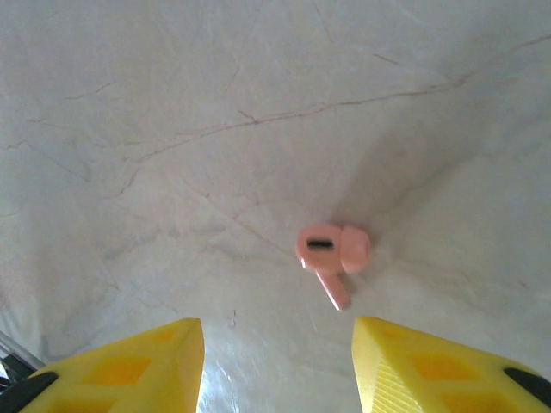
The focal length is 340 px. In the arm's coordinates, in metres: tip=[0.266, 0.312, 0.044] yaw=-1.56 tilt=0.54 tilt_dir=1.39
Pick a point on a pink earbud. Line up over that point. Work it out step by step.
Pink earbud: pixel (330, 249)
Spot straight below the gripper: (319, 283)
Gap right in the picture ≈ 0.005 m
Gap up in the picture ≈ 0.017 m
Picture right, in the arm's axes = (cos(yaw), sin(yaw)) = (cos(-1.56), sin(-1.56)) = (0.011, -1.000)
Picture up, in the arm's axes = (-sin(yaw), cos(yaw)) = (1.000, 0.011)
Move = gap right × picture right + gap up × picture up = 0.005 × (0.011, -1.000) + 0.017 × (1.000, 0.011) = (0.017, -0.005) m
New position = tip + move = (0.266, 0.312) + (0.017, -0.005) = (0.283, 0.307) m
Distance to move = √(0.017² + (-0.005)²) = 0.018 m
Lined up to begin with (within 0.02 m)? 0.018 < 0.02, so yes
